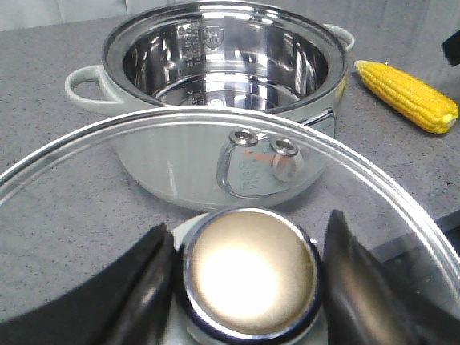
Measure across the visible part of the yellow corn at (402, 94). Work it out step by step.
Actual size ≈ 4.7 cm
Edges: (394, 108), (413, 78)
Size in the image = sqrt((413 - 394)^2 + (108 - 78)^2) = 36 px
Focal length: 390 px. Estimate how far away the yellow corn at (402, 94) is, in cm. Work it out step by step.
Distance = focal length * actual size / size in the image = 390 * 4.7 / 36 = 50.9 cm
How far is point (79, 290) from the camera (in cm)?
7.7
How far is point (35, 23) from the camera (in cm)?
70.7
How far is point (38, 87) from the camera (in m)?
0.564
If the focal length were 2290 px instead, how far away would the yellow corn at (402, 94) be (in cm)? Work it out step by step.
Distance = focal length * actual size / size in the image = 2290 * 4.7 / 36 = 299.0 cm
